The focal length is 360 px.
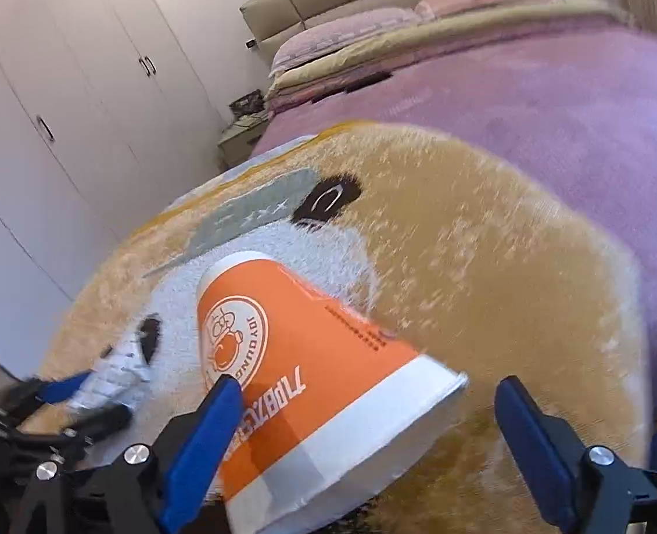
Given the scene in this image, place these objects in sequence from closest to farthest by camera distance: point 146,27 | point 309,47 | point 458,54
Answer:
point 458,54 → point 309,47 → point 146,27

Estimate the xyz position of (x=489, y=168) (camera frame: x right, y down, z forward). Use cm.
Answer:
(9.8, -6.2, 20.0)

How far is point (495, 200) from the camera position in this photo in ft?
0.582

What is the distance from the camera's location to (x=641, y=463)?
75 mm

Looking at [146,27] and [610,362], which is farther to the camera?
[146,27]

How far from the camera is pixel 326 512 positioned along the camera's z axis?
9.7 cm

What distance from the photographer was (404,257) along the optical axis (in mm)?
182

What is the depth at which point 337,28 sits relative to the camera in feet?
4.480

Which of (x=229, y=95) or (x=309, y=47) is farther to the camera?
(x=229, y=95)

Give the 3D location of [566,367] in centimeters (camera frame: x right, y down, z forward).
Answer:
(8.6, 3.6, 10.5)

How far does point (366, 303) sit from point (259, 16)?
2119 millimetres

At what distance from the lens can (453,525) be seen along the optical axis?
0.089 m

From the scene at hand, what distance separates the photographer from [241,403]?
10.7 cm

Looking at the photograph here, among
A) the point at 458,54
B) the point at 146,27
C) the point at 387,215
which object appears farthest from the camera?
the point at 146,27

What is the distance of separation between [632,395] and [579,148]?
1.798ft

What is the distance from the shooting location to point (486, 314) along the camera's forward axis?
0.450ft

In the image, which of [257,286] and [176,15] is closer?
[257,286]

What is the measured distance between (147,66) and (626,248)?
2157 mm

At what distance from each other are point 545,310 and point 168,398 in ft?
0.697

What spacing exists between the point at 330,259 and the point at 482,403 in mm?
121

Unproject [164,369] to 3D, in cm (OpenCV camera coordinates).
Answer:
(-11.3, 6.7, 21.9)

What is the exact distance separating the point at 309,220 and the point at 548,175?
0.417m

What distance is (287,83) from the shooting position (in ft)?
4.476
